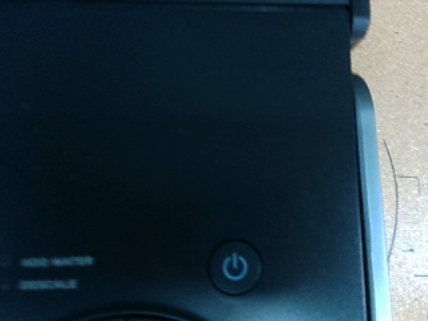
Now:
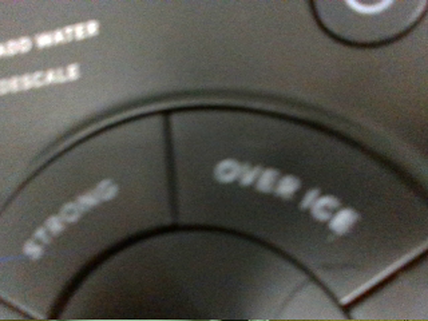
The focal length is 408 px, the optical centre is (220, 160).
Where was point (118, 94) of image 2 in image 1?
[99, 301]
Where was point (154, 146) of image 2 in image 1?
out of view
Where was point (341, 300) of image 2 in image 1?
out of view
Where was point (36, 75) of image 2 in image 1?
[49, 282]
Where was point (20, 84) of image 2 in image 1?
[37, 286]
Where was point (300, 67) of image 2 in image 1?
[199, 300]
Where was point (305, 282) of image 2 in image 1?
out of view
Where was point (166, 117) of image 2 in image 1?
[126, 319]
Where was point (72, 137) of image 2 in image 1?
out of view
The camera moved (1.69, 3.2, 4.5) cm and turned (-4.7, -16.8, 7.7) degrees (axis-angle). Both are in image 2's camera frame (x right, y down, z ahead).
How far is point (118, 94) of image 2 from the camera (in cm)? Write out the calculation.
Match in image 1: (99, 301)
Lens distortion: small
With the camera's turn undone = (99, 301) rotated by (4.7, 16.8, -7.7) degrees = (240, 266)
Shift in y = 266 - 94 = 172 px
Pixels from centre = 266 - 160 = 106 px
Depth = (focal length * move down - pixels from centre * move ahead) / shift = (408 * 3.2 - 106 * 4.5) / 172 = (1305.6 - 477) / 172 = 828.6 / 172 = 4.8 cm
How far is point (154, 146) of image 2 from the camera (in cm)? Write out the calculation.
Match in image 1: out of view, so can't triangulate
Depth by eye: about 4.7 cm
